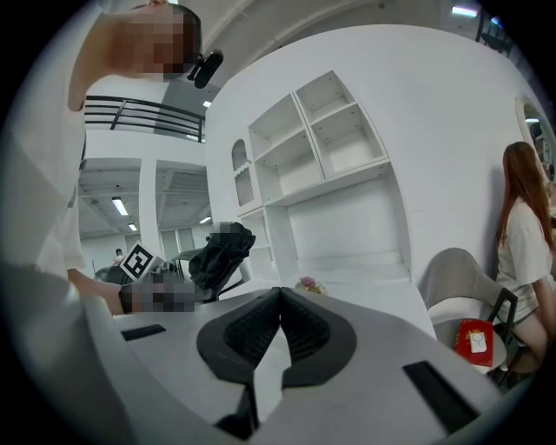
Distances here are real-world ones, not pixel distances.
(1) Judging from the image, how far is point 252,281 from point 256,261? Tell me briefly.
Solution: Close to 164 mm.
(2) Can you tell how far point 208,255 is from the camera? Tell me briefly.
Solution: Around 233 mm.
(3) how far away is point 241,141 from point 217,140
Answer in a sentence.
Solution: I get 1147 mm.
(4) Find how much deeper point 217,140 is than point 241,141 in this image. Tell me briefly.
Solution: About 756 mm.
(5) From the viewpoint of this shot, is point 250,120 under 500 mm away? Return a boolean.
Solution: false
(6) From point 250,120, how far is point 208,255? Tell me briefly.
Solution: roughly 1517 mm
